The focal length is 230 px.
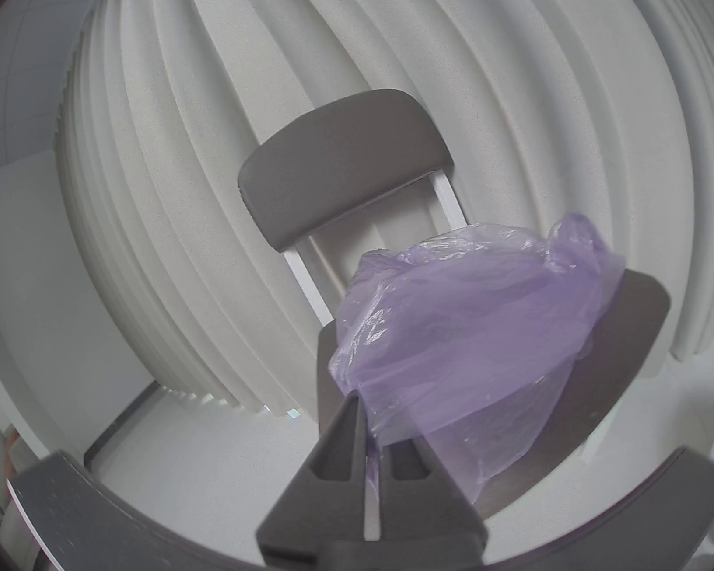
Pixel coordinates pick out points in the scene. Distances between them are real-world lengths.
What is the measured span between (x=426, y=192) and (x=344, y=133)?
0.218m

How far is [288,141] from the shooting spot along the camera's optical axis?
1.175 ft

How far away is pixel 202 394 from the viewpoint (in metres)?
1.247

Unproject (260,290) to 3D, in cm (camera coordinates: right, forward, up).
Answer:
(-27.0, 60.8, -1.4)

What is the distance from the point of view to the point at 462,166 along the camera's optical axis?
35.9 cm

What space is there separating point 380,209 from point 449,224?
0.540 feet

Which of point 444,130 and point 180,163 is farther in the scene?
point 180,163

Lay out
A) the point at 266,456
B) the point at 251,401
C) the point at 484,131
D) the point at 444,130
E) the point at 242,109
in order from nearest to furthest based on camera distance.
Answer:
the point at 484,131 < the point at 444,130 < the point at 242,109 < the point at 266,456 < the point at 251,401

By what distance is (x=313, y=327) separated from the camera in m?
0.545

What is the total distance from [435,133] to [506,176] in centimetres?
16.3

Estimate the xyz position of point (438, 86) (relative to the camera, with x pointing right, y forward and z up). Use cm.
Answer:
(13.6, 28.9, 33.8)

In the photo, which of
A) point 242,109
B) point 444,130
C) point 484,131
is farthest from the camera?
point 242,109

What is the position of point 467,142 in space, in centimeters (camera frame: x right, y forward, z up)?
(18.9, 31.9, 24.4)

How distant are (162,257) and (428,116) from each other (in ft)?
2.903

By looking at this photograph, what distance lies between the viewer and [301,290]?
0.501 m

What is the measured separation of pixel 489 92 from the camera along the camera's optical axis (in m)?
0.261

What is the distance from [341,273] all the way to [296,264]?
0.464ft

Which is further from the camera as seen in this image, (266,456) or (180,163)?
(266,456)

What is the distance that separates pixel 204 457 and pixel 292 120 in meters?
1.319

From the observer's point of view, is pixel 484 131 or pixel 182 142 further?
pixel 182 142

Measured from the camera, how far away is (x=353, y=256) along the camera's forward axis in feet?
1.719

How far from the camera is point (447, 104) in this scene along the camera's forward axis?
300mm

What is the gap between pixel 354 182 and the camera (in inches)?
15.35
